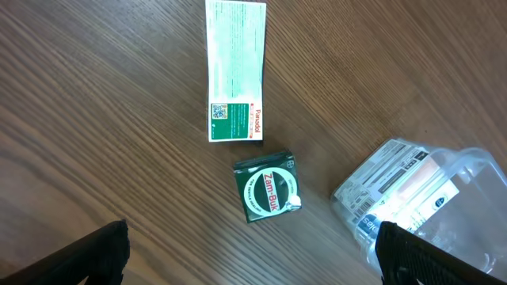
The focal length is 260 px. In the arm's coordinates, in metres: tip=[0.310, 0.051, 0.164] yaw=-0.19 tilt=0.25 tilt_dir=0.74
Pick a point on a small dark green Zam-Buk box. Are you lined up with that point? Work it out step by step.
Small dark green Zam-Buk box: at (266, 176)
Where the gripper would land: (228, 139)
Error right in the image ≈ 0.036 m
Error up in the image ≈ -0.040 m
Image right, in the arm's axes = (cos(yaw), sin(yaw)) = (cos(-0.19), sin(-0.19)) = (0.982, -0.189)
Image up, in the arm's axes = (-sin(yaw), cos(yaw)) = (0.189, 0.982)
Move = error right * image right + error up * image up = 0.036 * (0.982, -0.189) + (-0.040) * (0.189, 0.982) = (0.028, -0.046) m
New position = tip + move = (0.310, 0.051) + (0.028, -0.046) = (0.338, 0.005) m
Distance to move = sqrt(0.028^2 + (-0.046)^2) = 0.054 m
Lined up (within 0.02 m)? 0.054 >= 0.02, so no
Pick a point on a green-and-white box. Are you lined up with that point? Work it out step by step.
Green-and-white box: at (234, 18)
Where the gripper would land: (228, 139)
Error right in the image ≈ 0.007 m
Error up in the image ≈ 0.103 m
Image right, in the arm's axes = (cos(yaw), sin(yaw)) = (cos(-0.19), sin(-0.19)) = (0.982, -0.189)
Image up, in the arm's axes = (-sin(yaw), cos(yaw)) = (0.189, 0.982)
Move = error right * image right + error up * image up = 0.007 * (0.982, -0.189) + 0.103 * (0.189, 0.982) = (0.026, 0.100) m
New position = tip + move = (0.310, 0.051) + (0.026, 0.100) = (0.336, 0.151) m
Distance to move = sqrt(0.026^2 + 0.100^2) = 0.103 m
Lined up (within 0.02 m)? 0.103 >= 0.02, so no
